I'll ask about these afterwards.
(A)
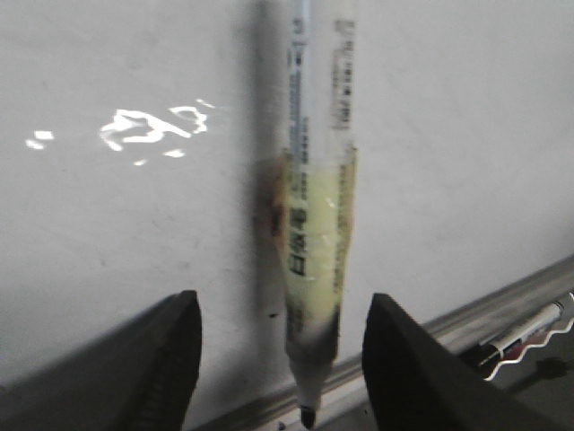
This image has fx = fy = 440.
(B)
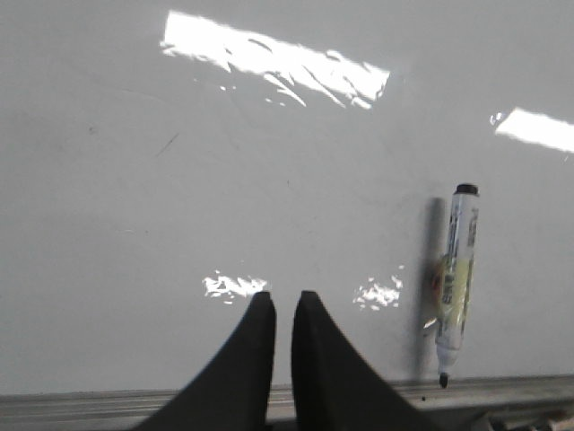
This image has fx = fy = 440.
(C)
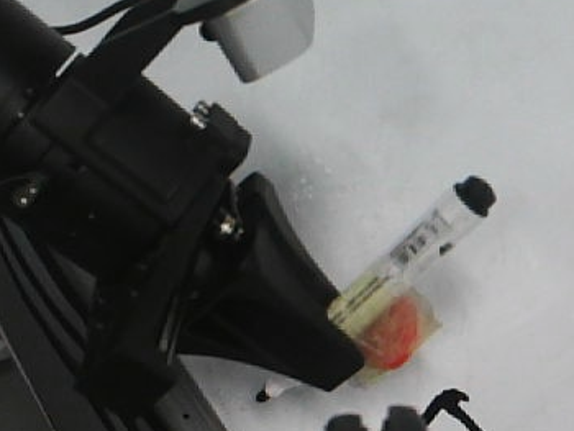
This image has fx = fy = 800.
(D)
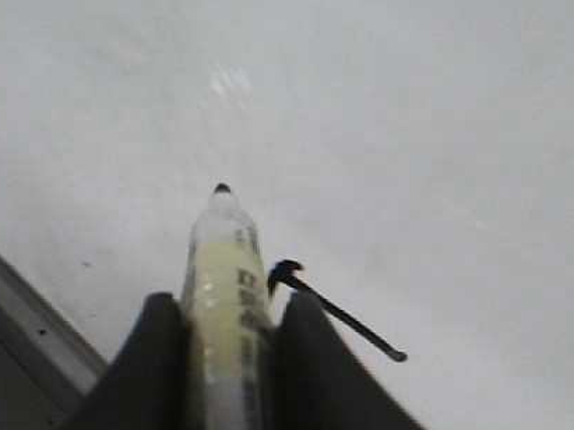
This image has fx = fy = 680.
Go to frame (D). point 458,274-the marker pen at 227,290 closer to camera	the marker pen at 227,290
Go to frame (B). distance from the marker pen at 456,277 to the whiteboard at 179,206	17 centimetres
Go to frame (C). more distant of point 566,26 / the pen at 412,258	point 566,26
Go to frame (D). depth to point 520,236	24 centimetres
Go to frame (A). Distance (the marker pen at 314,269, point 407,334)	3 centimetres
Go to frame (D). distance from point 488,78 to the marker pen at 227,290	16 centimetres
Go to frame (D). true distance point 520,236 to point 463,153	3 centimetres
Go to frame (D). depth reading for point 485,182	24 centimetres
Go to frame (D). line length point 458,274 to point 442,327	2 centimetres
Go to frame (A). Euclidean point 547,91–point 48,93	20 centimetres
